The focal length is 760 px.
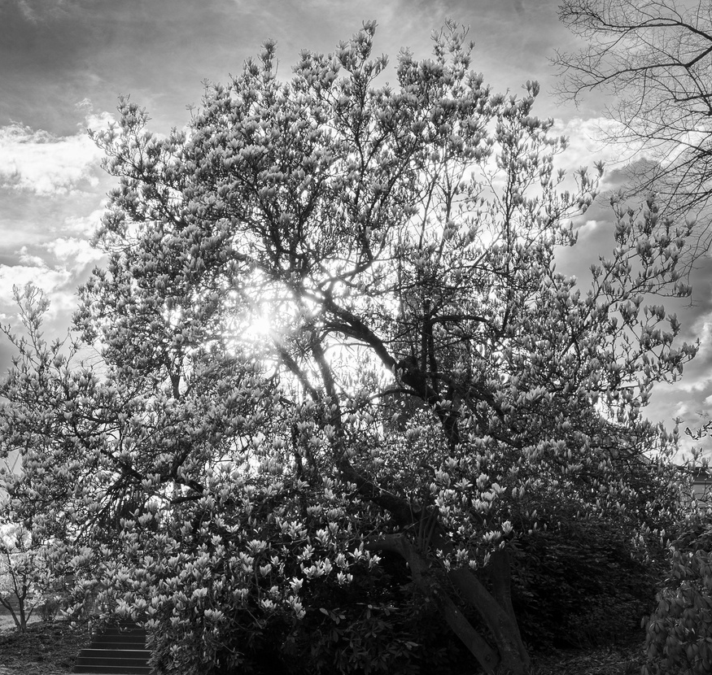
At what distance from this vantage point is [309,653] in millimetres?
10982

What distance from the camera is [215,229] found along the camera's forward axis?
8.90m

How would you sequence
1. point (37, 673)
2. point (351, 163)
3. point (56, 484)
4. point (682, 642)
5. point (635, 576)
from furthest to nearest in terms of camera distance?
point (37, 673) > point (635, 576) > point (351, 163) > point (56, 484) > point (682, 642)

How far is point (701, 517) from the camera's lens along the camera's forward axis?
11.2m

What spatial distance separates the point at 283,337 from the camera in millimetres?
9114

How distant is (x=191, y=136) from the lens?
1027 centimetres

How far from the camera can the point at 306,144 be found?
958cm

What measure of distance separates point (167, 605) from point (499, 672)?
4.12 m

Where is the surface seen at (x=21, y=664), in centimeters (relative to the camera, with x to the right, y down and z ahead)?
(-732, 715, 1626)

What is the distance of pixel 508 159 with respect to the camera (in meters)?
10.2

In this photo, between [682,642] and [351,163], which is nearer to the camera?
[682,642]

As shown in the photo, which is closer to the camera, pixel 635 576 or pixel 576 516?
pixel 576 516

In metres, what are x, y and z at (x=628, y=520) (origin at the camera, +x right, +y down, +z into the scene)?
(3.23, 2.17, 9.11)

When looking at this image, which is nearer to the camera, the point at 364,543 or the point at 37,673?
the point at 364,543

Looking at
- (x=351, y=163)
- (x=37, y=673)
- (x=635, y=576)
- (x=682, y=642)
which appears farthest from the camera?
(x=37, y=673)

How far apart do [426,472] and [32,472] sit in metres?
4.36

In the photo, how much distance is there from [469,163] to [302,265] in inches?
104

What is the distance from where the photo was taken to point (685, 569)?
6.40 meters

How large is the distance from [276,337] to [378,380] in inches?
65.3

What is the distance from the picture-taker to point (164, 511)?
7.89m

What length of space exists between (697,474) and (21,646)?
1575 cm

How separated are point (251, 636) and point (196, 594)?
4.28 m

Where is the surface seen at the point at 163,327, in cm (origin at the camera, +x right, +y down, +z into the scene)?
(-228, -12, 894)
